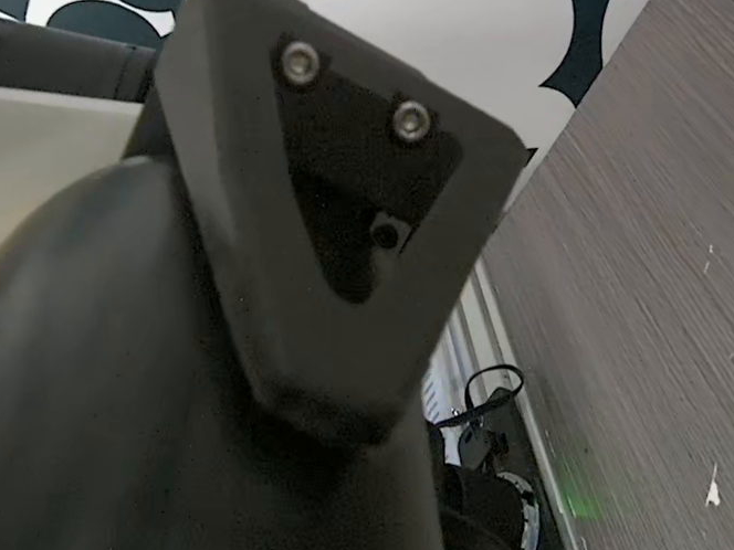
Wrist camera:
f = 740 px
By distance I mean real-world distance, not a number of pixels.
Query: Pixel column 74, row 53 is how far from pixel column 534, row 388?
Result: 457 millimetres.
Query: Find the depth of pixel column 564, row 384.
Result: 540 millimetres.
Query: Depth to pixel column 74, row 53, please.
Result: 179 millimetres.
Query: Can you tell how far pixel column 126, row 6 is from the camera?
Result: 603 millimetres.
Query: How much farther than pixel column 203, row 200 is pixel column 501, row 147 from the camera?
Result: 21 millimetres.
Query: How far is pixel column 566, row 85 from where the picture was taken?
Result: 685 millimetres.
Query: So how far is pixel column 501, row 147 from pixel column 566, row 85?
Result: 617 millimetres.
